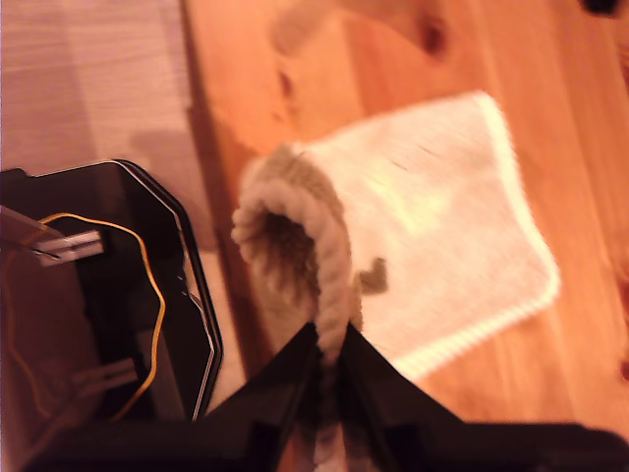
nearer the camera? point (x=141, y=95) or the towel at (x=432, y=216)
[1] the towel at (x=432, y=216) [2] point (x=141, y=95)
1

Find the distance between the towel at (x=432, y=216) and point (x=376, y=456).
[1] 0.769 m [2] 0.402 m [3] 1.469 m [4] 0.210 m
4

Say which is nearer to the lens: point (x=135, y=358) or point (x=376, y=456).
[1] point (x=135, y=358) [2] point (x=376, y=456)
2

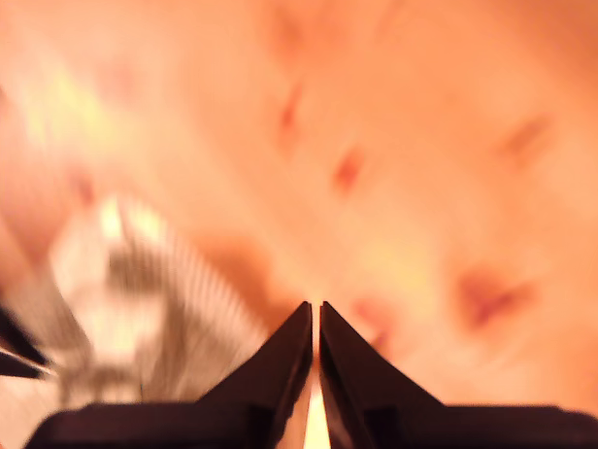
Find the distance between the towel at (x=138, y=290) and point (x=552, y=371).
[1] 0.296 m [2] 0.151 m
1

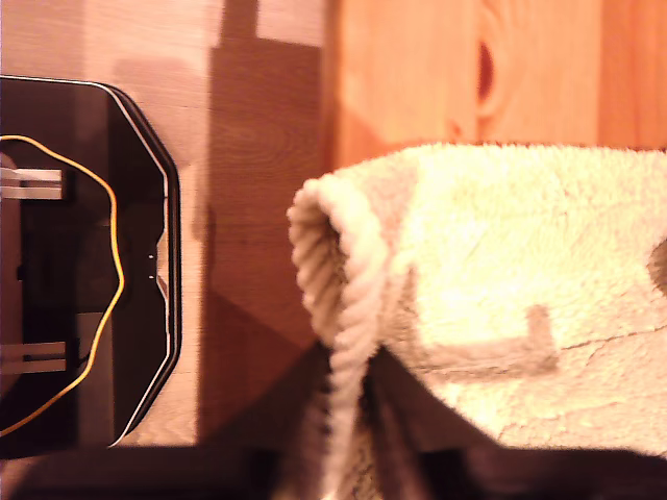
Find the distance between point (x=126, y=65) and point (x=590, y=317).
[1] 0.868 m [2] 1.464 m
1

